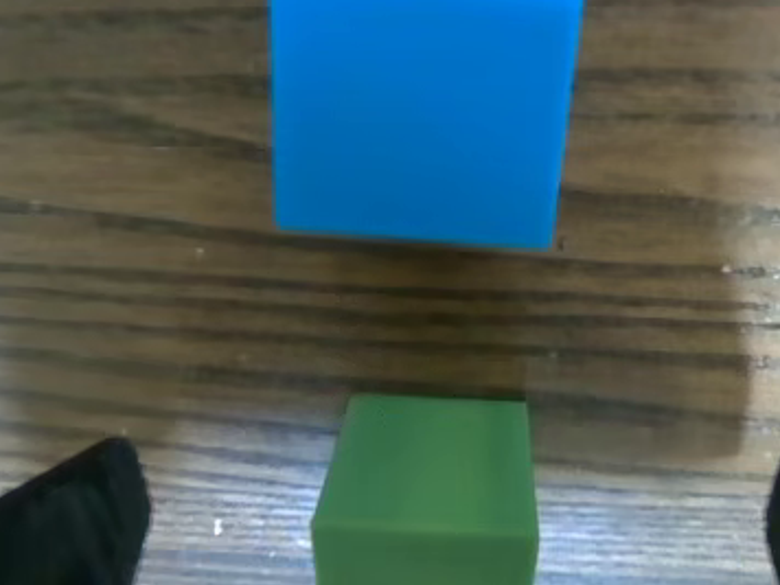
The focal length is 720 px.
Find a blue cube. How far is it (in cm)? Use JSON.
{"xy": [423, 23], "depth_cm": 6.3}
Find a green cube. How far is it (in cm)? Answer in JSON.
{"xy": [423, 524], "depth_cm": 8.1}
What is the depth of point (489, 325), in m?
0.100
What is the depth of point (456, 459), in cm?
9.2
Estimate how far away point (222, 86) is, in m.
0.089
